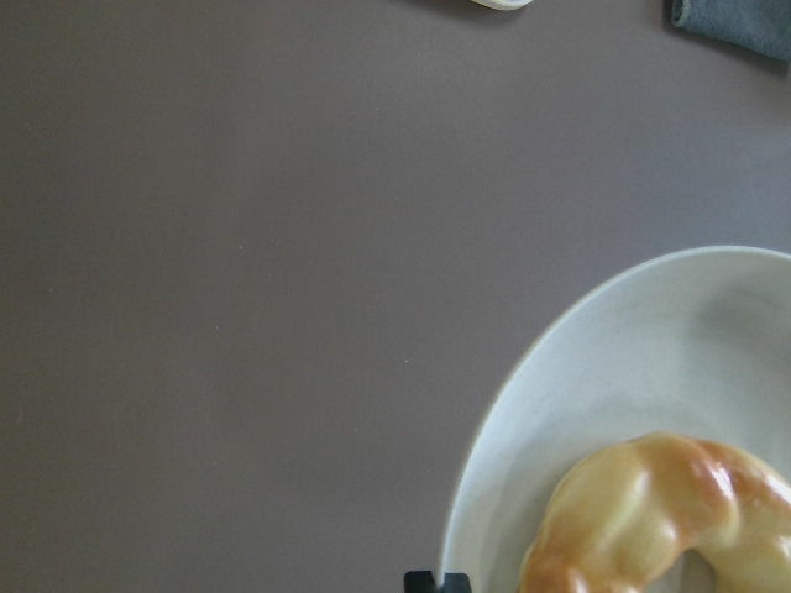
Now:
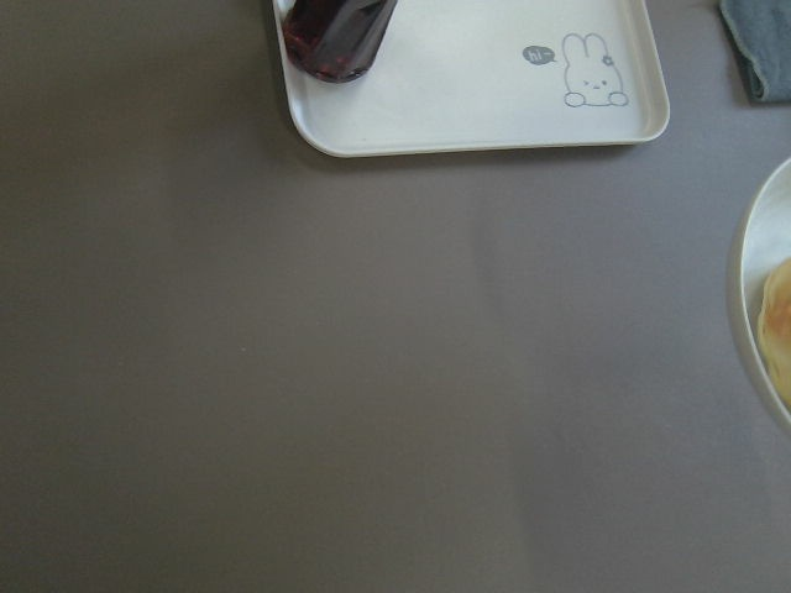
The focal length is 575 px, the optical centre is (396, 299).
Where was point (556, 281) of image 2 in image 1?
[336, 121]
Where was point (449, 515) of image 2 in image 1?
[57, 366]
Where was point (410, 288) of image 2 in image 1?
[110, 53]
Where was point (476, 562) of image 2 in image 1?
[77, 440]
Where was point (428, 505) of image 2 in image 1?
[28, 343]
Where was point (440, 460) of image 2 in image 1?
[71, 289]
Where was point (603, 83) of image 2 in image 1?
out of view
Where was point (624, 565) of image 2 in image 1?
[303, 510]
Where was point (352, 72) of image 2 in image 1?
out of view
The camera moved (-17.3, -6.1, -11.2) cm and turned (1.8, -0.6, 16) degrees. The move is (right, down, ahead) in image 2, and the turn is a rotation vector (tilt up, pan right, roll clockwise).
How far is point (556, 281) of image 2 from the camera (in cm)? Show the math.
Match in image 1: (336, 121)
Lens distortion: small
With the camera's turn undone = (336, 121) rotated by (-1.8, 0.6, -16) degrees = (299, 163)
Shift in x = 299 − 556 = -257 px
Pixels from centre = 299 − 396 = -97 px
Depth = (focal length × move right − pixels from centre × move ahead) / shift = (575 × (-17.3) − (-97) × (-11.2)) / (-257) = (-9947.5 − 1086.4) / (-257) = -11033.9 / (-257) = 42.9 cm
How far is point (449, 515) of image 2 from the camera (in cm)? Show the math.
Match in image 1: (57, 366)
Lens distortion: small
With the camera's turn undone = (57, 366) rotated by (-1.8, 0.6, -16) degrees = (97, 474)
Shift in x = 97 − 449 = -352 px
Pixels from centre = 97 − 396 = -299 px
Depth = (focal length × move right − pixels from centre × move ahead) / shift = (575 × (-17.3) − (-299) × (-11.2)) / (-352) = (-9947.5 − 3348.8) / (-352) = -13296.3 / (-352) = 37.8 cm
